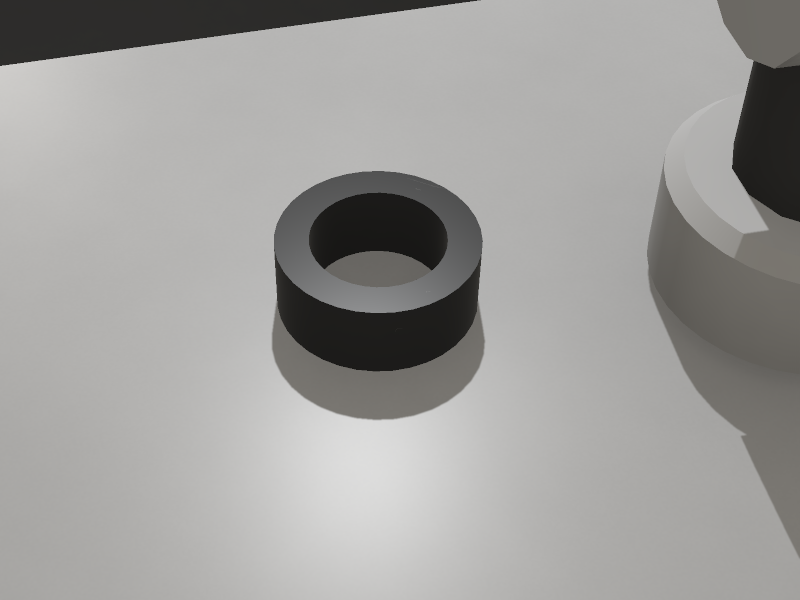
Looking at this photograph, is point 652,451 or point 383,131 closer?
point 652,451

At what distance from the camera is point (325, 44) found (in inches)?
16.04

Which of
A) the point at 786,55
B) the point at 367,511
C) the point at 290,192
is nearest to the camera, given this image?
the point at 786,55

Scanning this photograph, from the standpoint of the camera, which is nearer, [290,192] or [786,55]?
[786,55]

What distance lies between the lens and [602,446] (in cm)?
30.4

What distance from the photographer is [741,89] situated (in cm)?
39.6

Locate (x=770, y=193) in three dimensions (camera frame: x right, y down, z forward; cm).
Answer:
(8.1, -2.3, 30.5)

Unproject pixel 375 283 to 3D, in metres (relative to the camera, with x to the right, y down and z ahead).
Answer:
(-0.006, -0.004, 0.338)

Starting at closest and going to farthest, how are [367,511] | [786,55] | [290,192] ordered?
[786,55], [367,511], [290,192]

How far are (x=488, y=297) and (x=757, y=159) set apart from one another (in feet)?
0.234

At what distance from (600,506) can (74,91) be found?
193 millimetres

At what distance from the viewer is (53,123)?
37.9 centimetres

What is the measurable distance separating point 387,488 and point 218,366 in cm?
5.1

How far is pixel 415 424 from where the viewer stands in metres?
0.307

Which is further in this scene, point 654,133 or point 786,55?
point 654,133

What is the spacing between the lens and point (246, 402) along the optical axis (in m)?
0.311

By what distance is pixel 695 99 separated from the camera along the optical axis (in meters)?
0.392

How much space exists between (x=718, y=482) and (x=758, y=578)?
0.024 meters

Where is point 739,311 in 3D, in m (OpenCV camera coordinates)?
(0.075, 0.003, 0.309)

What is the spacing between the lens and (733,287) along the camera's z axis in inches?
12.05

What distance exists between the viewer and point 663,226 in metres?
0.323

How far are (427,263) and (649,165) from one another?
7.2cm
